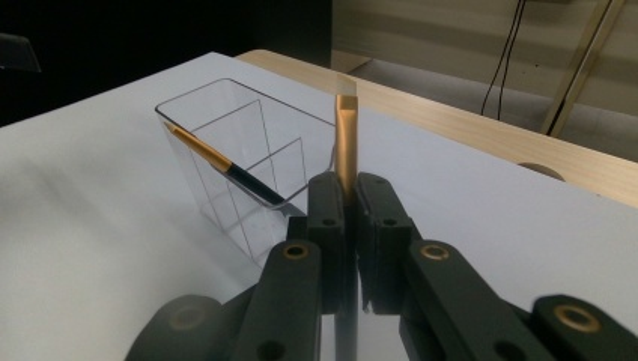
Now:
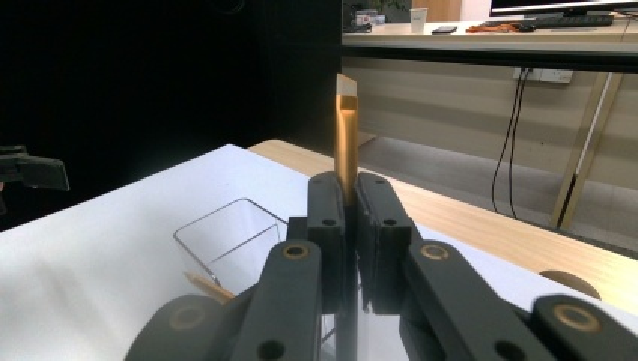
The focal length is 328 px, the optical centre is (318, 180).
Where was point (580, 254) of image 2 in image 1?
[554, 149]
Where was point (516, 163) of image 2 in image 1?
[508, 86]
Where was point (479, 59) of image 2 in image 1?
out of view
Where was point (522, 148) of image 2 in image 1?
[516, 70]
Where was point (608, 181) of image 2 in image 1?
[596, 104]
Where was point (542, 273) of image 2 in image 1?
[517, 164]
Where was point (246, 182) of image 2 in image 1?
hidden
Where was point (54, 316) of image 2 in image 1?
[48, 203]
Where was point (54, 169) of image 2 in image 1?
[20, 46]
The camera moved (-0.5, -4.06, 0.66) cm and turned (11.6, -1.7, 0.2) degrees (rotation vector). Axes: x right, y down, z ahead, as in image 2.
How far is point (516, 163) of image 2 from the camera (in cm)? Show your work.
Match in image 1: (508, 86)
Lens distortion: small
With the camera's turn undone = (508, 86) rotated by (-11.6, 1.7, -0.2) degrees = (514, 153)
Disparity in y = 153 − 163 = -10 px
Pixels from centre = 153 − 180 = -27 px
Depth = (focal length × move down − pixels from centre × move ahead) ÷ disparity = (328 × (-4.06) − (-27) × 0.66) ÷ (-10) = (-1331.68 − (-17.82)) ÷ (-10) = -1313.86 ÷ (-10) = 131.4 cm
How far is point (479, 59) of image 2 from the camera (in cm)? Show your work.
Match in image 1: out of view, so can't triangulate
Depth by eye ≈ 91.6 cm
